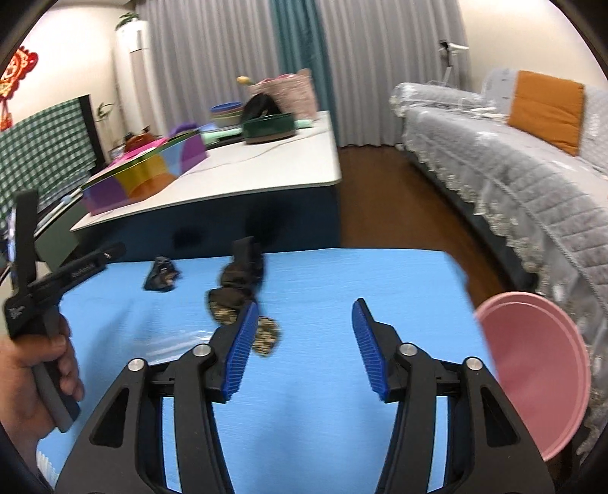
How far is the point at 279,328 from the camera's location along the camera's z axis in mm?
224

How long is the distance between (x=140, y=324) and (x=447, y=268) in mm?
402

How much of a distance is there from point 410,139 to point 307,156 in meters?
1.234

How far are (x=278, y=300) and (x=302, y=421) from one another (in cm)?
13.5

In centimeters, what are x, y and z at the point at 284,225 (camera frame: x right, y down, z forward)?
(-2.5, -3.0, 28.8)

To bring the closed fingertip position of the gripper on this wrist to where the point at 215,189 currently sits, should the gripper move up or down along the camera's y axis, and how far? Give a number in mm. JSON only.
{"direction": "up", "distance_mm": 115}

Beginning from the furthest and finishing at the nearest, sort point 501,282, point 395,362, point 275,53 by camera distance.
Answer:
point 275,53, point 501,282, point 395,362

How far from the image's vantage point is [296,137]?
1.655 ft

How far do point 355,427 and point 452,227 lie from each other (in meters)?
0.919

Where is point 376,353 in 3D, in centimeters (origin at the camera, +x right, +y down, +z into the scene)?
(2.6, 3.8, 7.6)

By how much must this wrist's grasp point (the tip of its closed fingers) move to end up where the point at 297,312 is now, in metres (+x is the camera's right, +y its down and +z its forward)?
(-0.008, 0.029, 0.108)

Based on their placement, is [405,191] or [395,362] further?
[405,191]

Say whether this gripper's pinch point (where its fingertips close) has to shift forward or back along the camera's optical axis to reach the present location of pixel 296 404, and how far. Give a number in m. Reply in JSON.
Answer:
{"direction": "forward", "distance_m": 0.031}

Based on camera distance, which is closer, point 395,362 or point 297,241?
point 395,362

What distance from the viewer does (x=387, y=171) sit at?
1374mm

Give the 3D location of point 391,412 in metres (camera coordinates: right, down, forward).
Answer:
(0.069, 0.128, 0.141)

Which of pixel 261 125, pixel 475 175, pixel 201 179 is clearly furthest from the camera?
pixel 475 175

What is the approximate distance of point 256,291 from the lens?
0.267 metres

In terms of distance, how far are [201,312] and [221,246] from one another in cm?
10.2

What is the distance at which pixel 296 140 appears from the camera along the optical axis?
0.474 m

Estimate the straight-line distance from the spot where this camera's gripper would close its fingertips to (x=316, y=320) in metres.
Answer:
0.103

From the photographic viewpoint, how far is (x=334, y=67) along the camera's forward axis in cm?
148.7

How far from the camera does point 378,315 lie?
219mm

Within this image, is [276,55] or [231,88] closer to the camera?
[276,55]

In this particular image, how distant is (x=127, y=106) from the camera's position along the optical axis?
125.7 cm

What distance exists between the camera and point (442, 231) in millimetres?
817

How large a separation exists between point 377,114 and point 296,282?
1995 millimetres
